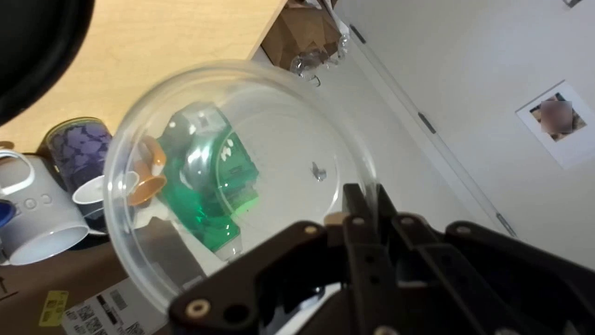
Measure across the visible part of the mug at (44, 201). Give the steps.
Actual span ≈ 13.0 cm
Edge pixels: (44, 162), (44, 258)
Span in pixels = 258 − 162 = 96 px
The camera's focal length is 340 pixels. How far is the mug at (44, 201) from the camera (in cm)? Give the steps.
Distance = focal length × actual span / span in pixels = 340 × 13.0 / 96 = 46.0 cm
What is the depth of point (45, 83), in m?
0.195
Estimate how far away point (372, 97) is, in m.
2.169
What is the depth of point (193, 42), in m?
0.474
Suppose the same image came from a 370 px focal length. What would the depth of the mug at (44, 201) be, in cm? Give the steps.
Distance = focal length × actual span / span in pixels = 370 × 13.0 / 96 = 50.1 cm
